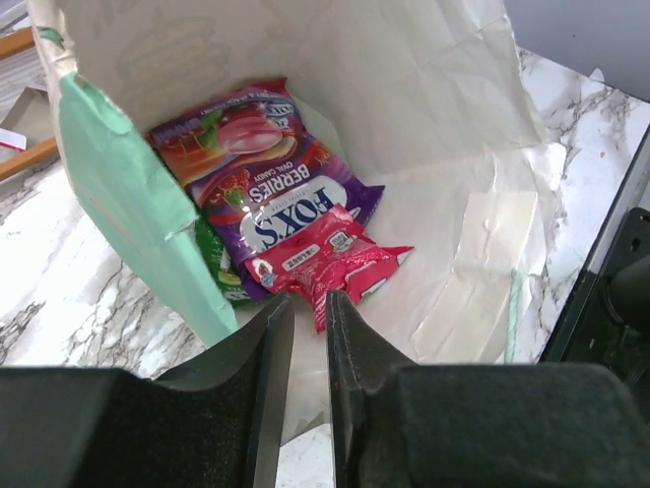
A person faces the camera. To push the green packet at 210,246 toward the red-pink packet at 330,254, which way should they slide it, their left or right? left
If the image were spun half a turn in its own plane, would the red-pink packet at 330,254 lie to the left or right of the green packet at 210,246? left
